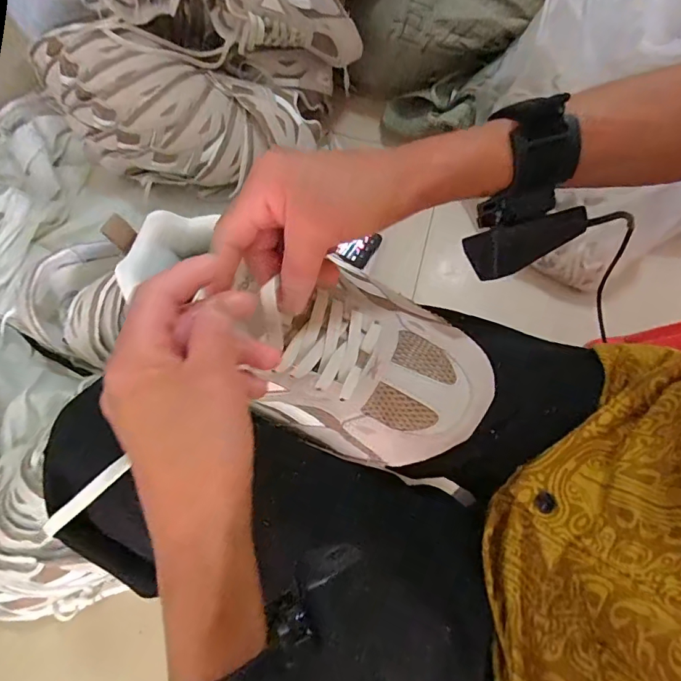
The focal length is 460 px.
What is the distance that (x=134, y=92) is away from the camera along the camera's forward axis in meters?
0.624

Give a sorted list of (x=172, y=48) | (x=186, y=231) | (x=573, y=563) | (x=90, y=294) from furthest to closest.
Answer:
(x=172, y=48) > (x=90, y=294) > (x=186, y=231) > (x=573, y=563)

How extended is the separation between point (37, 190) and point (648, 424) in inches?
33.17

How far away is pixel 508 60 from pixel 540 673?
74.2 centimetres

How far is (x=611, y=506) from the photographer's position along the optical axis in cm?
27.2

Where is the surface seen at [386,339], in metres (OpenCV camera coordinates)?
(0.030, 0.000, 0.296)

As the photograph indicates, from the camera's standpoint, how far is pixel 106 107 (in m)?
0.628

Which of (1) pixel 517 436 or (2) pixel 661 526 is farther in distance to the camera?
(1) pixel 517 436

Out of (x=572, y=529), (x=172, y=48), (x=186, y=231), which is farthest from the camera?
(x=172, y=48)

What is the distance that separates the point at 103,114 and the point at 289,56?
11.08 inches

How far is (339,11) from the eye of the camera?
24.54 inches

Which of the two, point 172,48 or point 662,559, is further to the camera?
point 172,48

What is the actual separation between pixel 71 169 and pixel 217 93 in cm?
28.9

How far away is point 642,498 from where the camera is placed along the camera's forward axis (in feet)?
0.861

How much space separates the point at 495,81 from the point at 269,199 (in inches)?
25.01

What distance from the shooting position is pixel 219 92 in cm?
65.5

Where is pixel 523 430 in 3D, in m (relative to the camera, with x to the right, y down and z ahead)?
(0.158, 0.078, 0.397)

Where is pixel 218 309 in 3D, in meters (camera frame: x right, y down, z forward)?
(-0.058, -0.015, 0.220)

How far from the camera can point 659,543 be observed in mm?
238

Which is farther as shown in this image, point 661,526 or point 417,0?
point 417,0

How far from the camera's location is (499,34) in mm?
713

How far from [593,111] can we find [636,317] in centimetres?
71.4

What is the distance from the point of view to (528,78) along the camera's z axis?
2.269 ft
